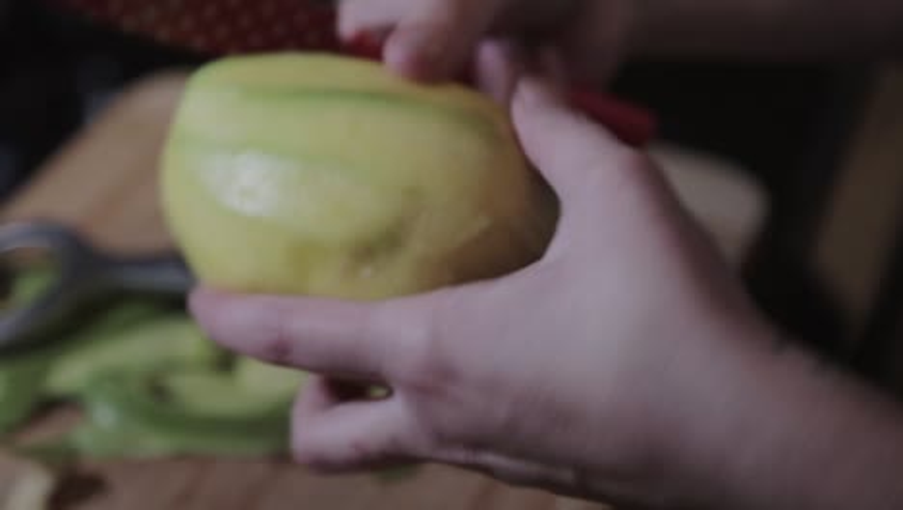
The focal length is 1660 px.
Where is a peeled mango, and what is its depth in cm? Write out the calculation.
Position in the image: (344, 180)
Endpoints: (163, 161), (556, 207)
Apparent span = sqrt((556 - 163)^2 + (207 - 161)^2) = 396 px
Physical span ≈ 11.8 cm
Depth = focal length * physical span / apparent span = 1660 * 11.8 / 396 = 49.5 cm
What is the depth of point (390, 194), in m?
0.483
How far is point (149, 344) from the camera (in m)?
0.655
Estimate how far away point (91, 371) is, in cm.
64.5
